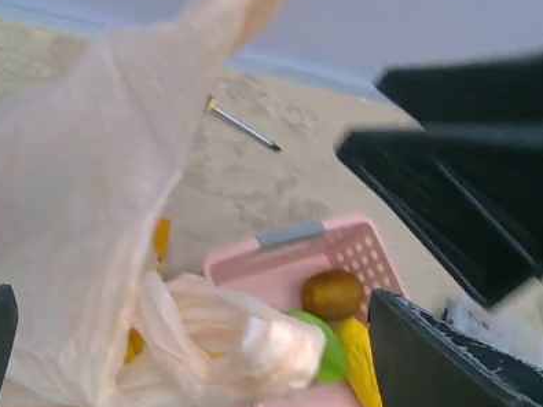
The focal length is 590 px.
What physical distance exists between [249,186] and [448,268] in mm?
469

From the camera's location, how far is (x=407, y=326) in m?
0.122

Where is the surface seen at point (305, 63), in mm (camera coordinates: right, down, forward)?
(44, -189, 806)

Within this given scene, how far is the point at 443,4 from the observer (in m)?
0.749

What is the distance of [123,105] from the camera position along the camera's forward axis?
1.098 feet

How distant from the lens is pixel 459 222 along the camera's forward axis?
0.216 meters

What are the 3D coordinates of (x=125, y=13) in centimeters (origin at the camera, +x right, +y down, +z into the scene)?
(-17.2, -22.4, 68.0)

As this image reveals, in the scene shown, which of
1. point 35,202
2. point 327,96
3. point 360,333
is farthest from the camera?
point 327,96

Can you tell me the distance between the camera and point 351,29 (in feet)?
2.511

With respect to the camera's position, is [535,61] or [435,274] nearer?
[535,61]

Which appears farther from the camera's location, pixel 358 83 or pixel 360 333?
pixel 358 83

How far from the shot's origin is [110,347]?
0.268m

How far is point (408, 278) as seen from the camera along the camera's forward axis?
0.736 metres

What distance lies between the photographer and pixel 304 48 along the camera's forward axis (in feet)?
2.572

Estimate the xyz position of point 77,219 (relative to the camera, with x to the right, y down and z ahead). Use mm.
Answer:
(-110, 9, 325)

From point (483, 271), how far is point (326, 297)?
39.9 cm

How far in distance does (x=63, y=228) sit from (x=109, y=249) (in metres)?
0.048

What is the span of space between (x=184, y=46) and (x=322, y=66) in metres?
0.552

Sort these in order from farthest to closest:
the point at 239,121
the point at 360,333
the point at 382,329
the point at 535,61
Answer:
1. the point at 239,121
2. the point at 360,333
3. the point at 535,61
4. the point at 382,329

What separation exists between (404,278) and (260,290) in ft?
0.681

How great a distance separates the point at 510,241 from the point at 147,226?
0.557ft

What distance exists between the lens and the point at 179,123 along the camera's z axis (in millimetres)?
314

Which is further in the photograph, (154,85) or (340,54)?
(340,54)
